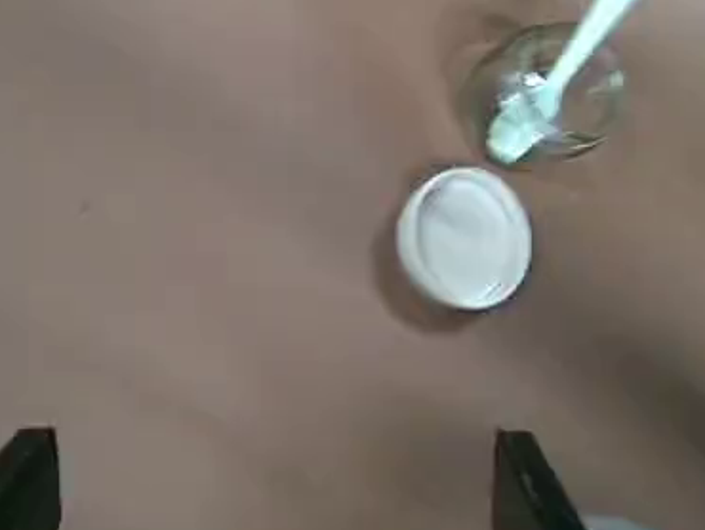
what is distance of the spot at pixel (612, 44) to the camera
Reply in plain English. About 0.546m from the camera.
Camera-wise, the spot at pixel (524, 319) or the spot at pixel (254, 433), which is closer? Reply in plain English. I'd say the spot at pixel (254, 433).
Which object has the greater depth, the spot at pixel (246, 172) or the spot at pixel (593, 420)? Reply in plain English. The spot at pixel (593, 420), by depth.
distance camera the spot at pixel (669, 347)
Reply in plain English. Depth: 0.526m.
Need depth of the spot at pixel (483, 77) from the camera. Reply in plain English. About 0.476m from the camera.
